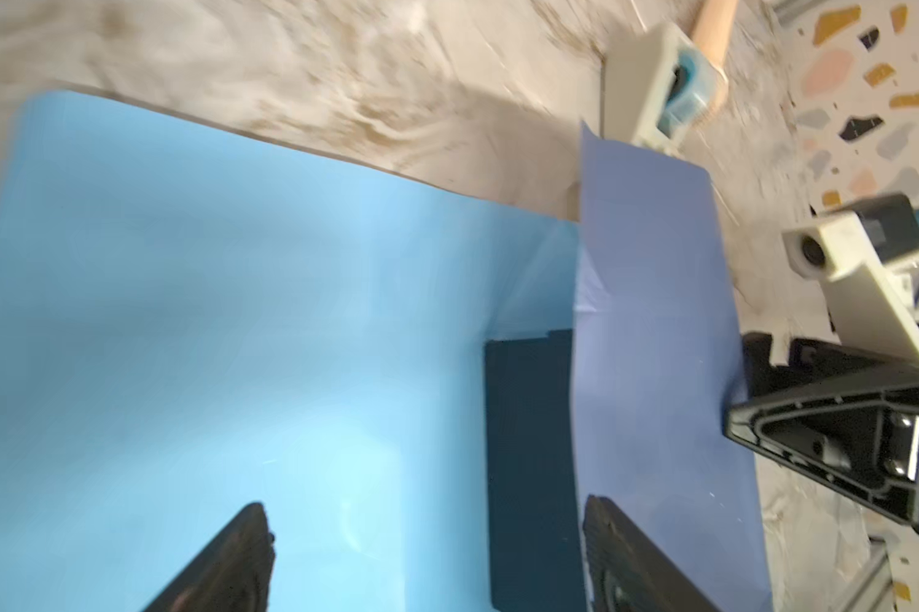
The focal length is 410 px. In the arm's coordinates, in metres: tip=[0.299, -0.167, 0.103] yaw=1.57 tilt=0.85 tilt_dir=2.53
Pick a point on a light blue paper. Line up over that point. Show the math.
Light blue paper: at (236, 304)
Going straight down, the gripper lands at: (303, 466)
Error right in the image ≈ -0.030 m
Error up in the image ≈ 0.061 m
Image right, in the arm's axes = (cos(yaw), sin(yaw)) = (cos(1.57), sin(1.57)) = (0.001, 1.000)
Image up, in the arm's axes = (-sin(yaw), cos(yaw)) = (-1.000, 0.001)
Move = error right × image right + error up × image up = -0.030 × (0.001, 1.000) + 0.061 × (-1.000, 0.001) = (-0.061, -0.030) m
Target = tip + move = (0.299, -0.167) + (-0.061, -0.030) = (0.238, -0.197) m
Distance to move = √((-0.061)² + (-0.030)²) = 0.068 m
Lined up to begin with (within 0.02 m)? 0.068 ≥ 0.02, so no
